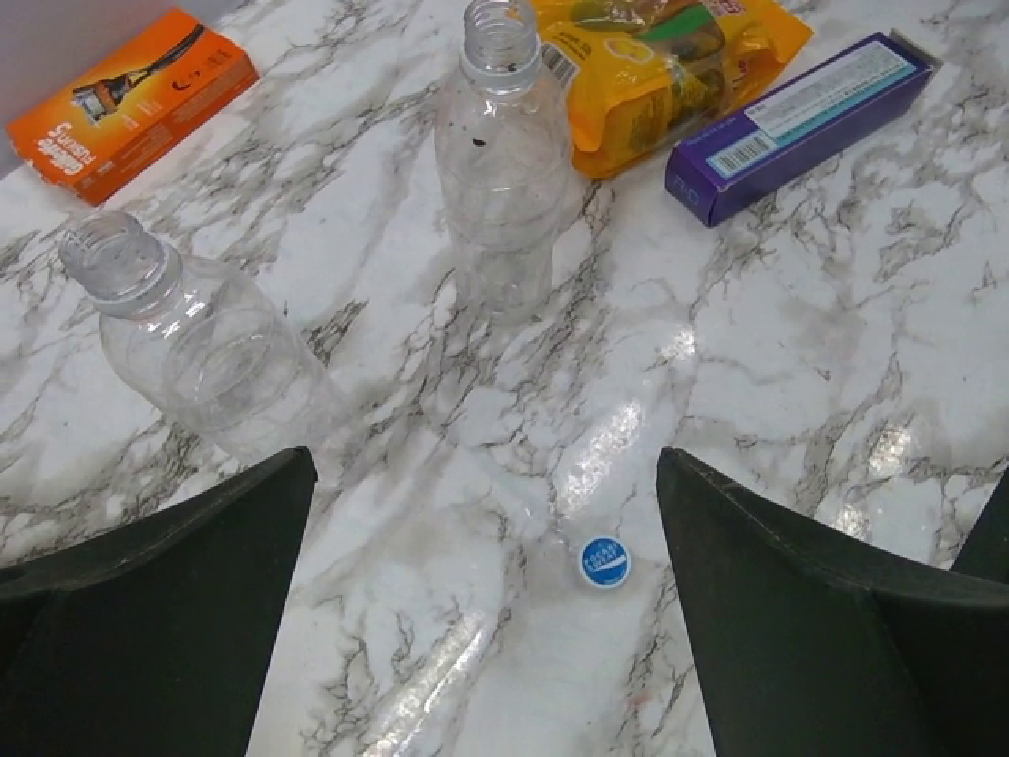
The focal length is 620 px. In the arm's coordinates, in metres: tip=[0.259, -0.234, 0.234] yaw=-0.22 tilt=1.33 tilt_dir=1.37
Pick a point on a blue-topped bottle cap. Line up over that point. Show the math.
Blue-topped bottle cap: pixel (604, 559)
Where the gripper would land: (531, 589)
Error right in the image ≈ 0.040 m
Error up in the image ≈ 0.013 m
Image right, in the arm's axes = (cos(yaw), sin(yaw)) = (cos(-0.22), sin(-0.22)) = (0.976, -0.218)
Image up, in the arm's axes = (-sin(yaw), cos(yaw)) = (0.218, 0.976)
Move = error right * image right + error up * image up = 0.040 * (0.976, -0.218) + 0.013 * (0.218, 0.976) = (0.042, 0.004) m
Goal = tip + move = (0.259, -0.234) + (0.042, 0.004) = (0.301, -0.230) m
Length of the move = sqrt(0.042^2 + 0.004^2) = 0.042 m
Already lined up (within 0.02 m)? 0.042 >= 0.02, so no
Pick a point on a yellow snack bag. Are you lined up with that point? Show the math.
Yellow snack bag: pixel (650, 70)
Where the gripper would land: (531, 589)
Error right in the image ≈ 0.088 m
Error up in the image ≈ 0.307 m
Image right, in the arm's axes = (cos(yaw), sin(yaw)) = (cos(-0.22), sin(-0.22)) = (0.976, -0.218)
Image up, in the arm's axes = (-sin(yaw), cos(yaw)) = (0.218, 0.976)
Move = error right * image right + error up * image up = 0.088 * (0.976, -0.218) + 0.307 * (0.218, 0.976) = (0.153, 0.280) m
Goal = tip + move = (0.259, -0.234) + (0.153, 0.280) = (0.412, 0.046) m
Length of the move = sqrt(0.153^2 + 0.280^2) = 0.319 m
Lined up (within 0.02 m)? 0.319 >= 0.02, so no
